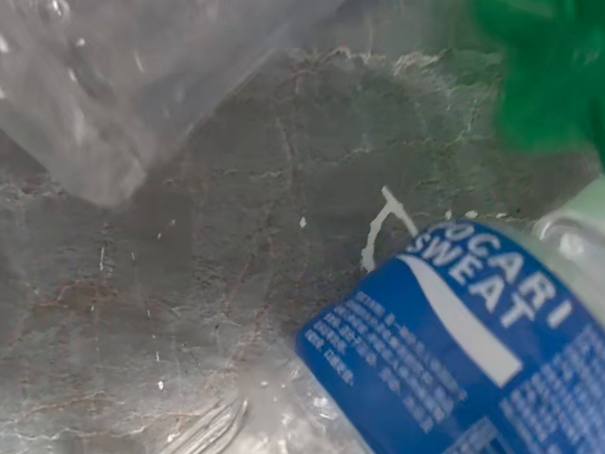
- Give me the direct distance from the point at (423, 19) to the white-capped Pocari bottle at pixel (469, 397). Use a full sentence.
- In the real scene, the point at (423, 19) and the white-capped Pocari bottle at pixel (469, 397) are separated by 9.9cm, point to point.
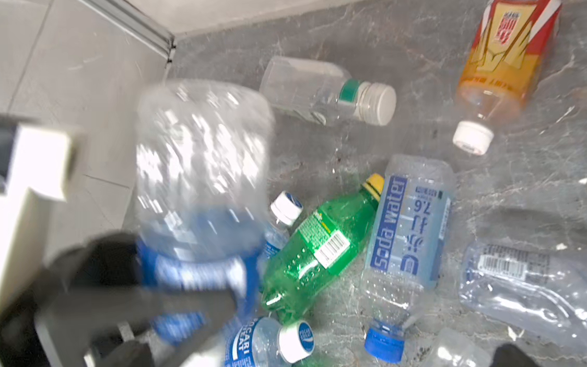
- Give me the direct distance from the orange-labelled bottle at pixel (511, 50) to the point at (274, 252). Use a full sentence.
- In the real scene, the orange-labelled bottle at pixel (511, 50) and the point at (274, 252) are separated by 27.9cm, point to point.
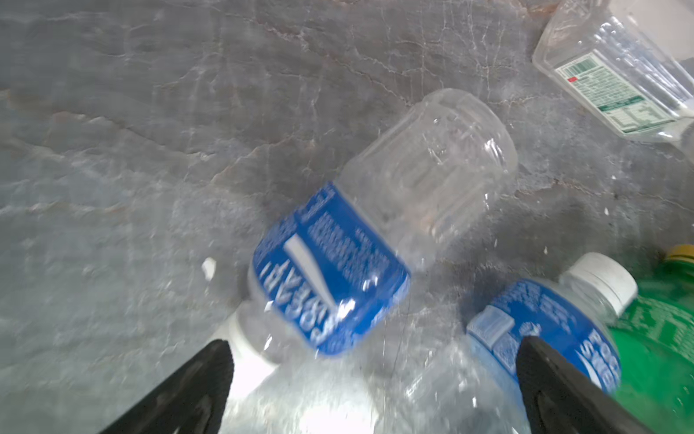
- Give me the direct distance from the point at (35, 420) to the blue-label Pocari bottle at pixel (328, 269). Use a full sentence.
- In the real scene, the point at (35, 420) and the blue-label Pocari bottle at pixel (328, 269) are separated by 17.0cm, point to point.
